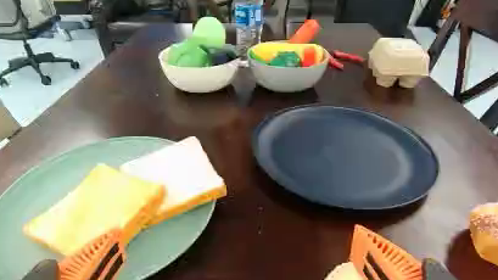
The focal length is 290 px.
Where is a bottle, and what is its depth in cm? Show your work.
Position in the image: (249, 10)
Opposite edges: (231, 12), (262, 12)
Size in the image = 262 − 231 = 31 px
True size ≈ 6.8 cm
Distance from the camera = focal length × true size / size in the image = 290 × 6.8 / 31 = 63.6 cm
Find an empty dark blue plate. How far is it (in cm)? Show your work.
Position in the image: (345, 157)
Opposite edges: (253, 134), (435, 182)
Size in the image = √((435 − 253)² + (182 − 134)²) = 188 px
True size ≈ 25.0 cm
Distance from the camera = focal length × true size / size in the image = 290 × 25.0 / 188 = 38.6 cm
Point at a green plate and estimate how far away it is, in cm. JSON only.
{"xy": [20, 193], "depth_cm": 35.6}
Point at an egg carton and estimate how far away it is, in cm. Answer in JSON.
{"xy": [397, 61], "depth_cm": 57.8}
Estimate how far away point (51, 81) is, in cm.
254.7
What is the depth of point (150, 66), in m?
0.725
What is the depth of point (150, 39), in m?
0.904
